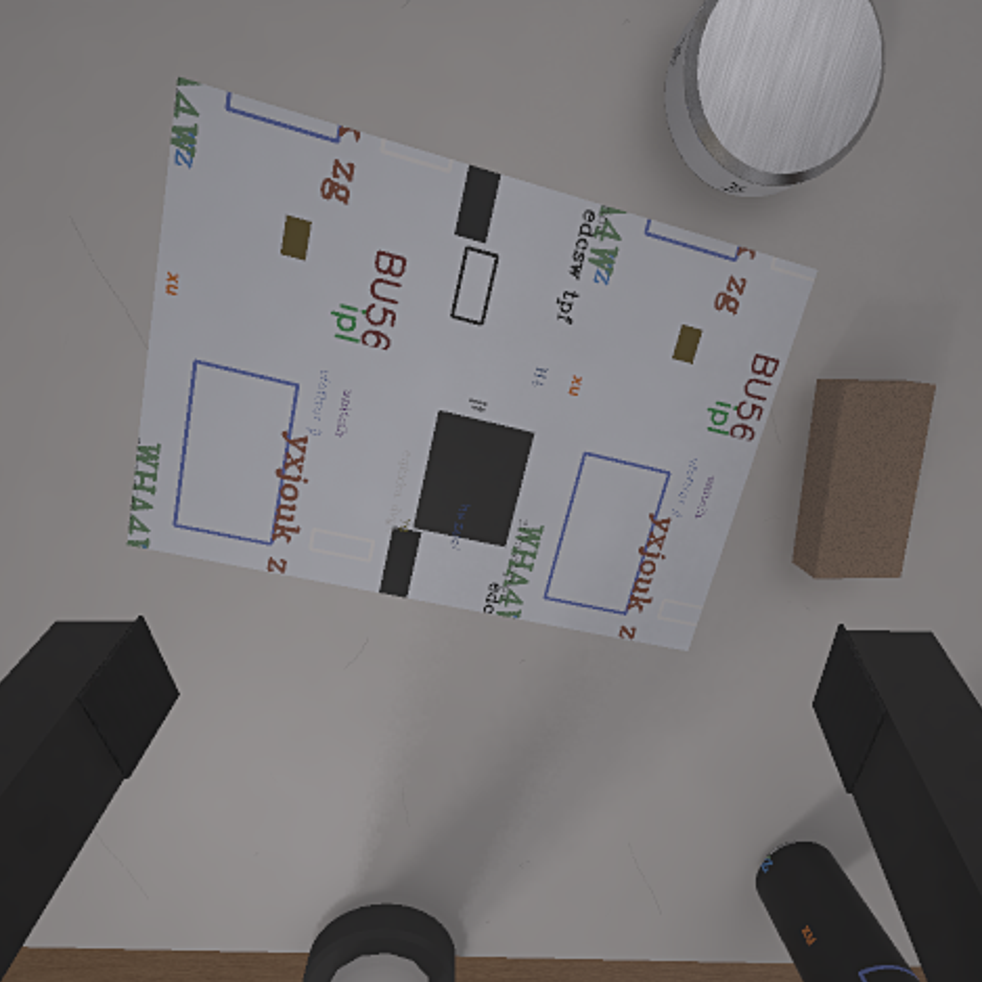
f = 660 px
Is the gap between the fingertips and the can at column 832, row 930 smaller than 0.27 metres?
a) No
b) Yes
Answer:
a
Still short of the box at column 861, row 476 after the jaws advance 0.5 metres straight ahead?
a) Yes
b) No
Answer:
b
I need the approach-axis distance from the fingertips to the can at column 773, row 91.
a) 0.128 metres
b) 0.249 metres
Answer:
b
